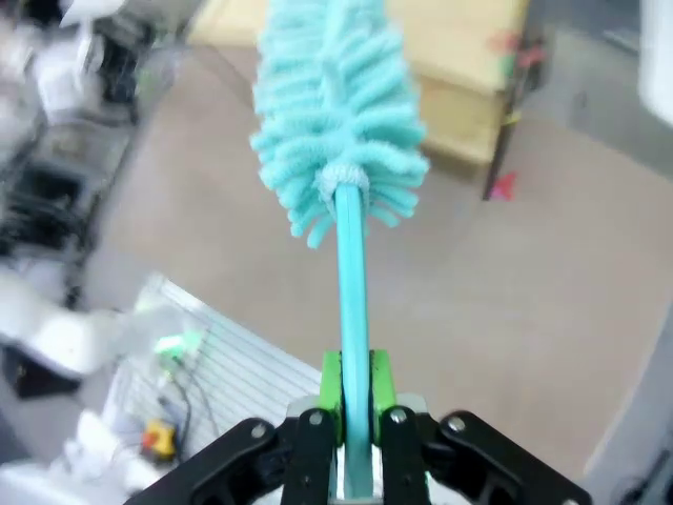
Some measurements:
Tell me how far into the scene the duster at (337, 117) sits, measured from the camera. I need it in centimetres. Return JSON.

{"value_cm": 13.0}

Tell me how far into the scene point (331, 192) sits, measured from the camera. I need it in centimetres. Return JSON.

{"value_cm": 13.1}

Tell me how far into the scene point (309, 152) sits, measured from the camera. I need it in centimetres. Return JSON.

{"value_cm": 13.1}

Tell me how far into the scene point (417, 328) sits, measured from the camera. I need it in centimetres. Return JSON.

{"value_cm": 62.3}

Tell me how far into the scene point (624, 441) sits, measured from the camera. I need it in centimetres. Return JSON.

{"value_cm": 112.6}

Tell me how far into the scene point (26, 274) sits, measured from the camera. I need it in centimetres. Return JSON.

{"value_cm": 173.3}

